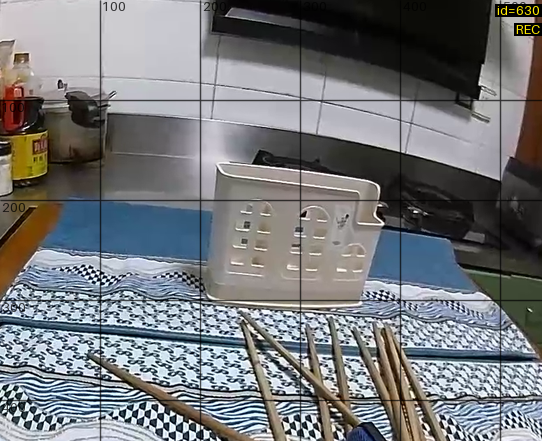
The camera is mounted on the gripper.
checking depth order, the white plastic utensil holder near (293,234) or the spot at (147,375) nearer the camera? spot at (147,375)
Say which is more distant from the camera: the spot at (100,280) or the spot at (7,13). spot at (7,13)
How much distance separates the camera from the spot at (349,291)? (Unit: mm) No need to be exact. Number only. 508
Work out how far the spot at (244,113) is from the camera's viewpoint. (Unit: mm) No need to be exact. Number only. 1281
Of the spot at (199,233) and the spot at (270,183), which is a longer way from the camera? spot at (199,233)
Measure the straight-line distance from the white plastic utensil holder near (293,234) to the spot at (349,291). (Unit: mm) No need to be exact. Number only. 112
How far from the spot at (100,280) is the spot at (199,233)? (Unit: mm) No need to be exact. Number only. 191
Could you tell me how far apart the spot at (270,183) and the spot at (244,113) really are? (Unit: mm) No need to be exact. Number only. 903
